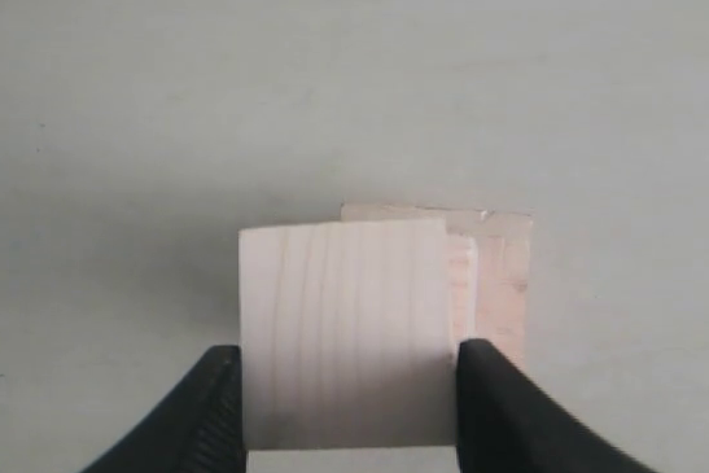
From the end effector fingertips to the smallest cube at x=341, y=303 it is 18 millimeters.
